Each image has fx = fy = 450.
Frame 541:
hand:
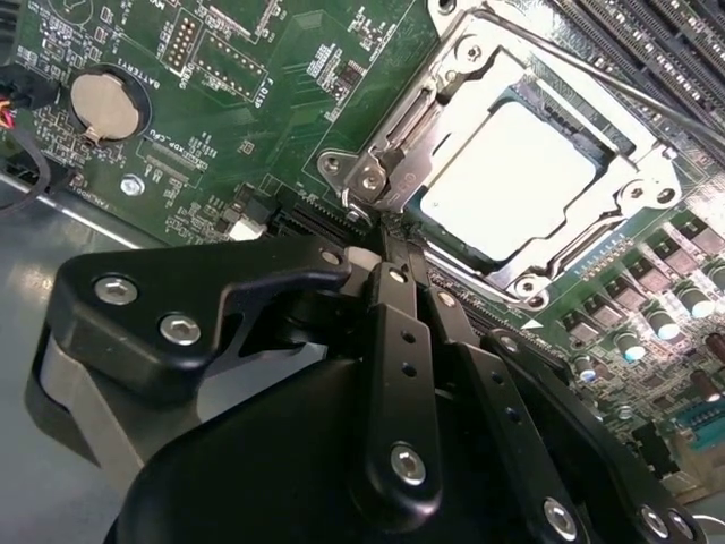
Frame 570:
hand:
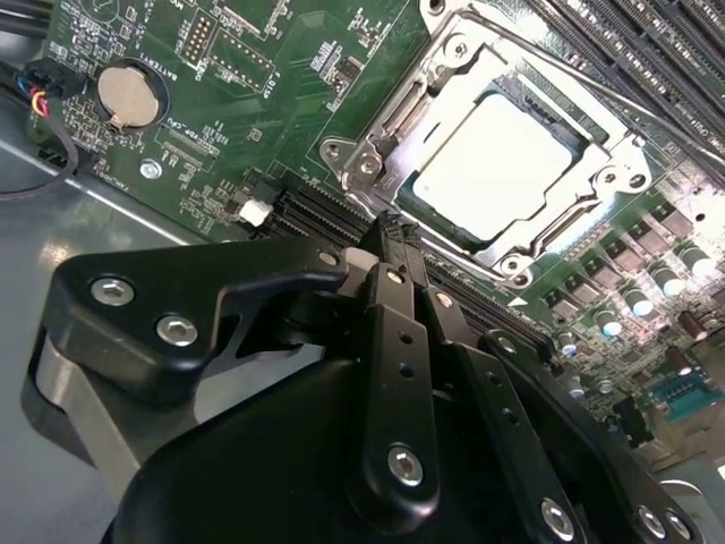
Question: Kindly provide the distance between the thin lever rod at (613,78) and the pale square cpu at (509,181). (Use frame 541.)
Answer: 3.9 cm.

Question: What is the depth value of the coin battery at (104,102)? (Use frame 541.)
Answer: 13.2 cm.

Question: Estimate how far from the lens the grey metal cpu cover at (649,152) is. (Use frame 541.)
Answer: 13.6 cm.

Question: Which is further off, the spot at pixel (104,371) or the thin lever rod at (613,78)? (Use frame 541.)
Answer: The thin lever rod at (613,78).

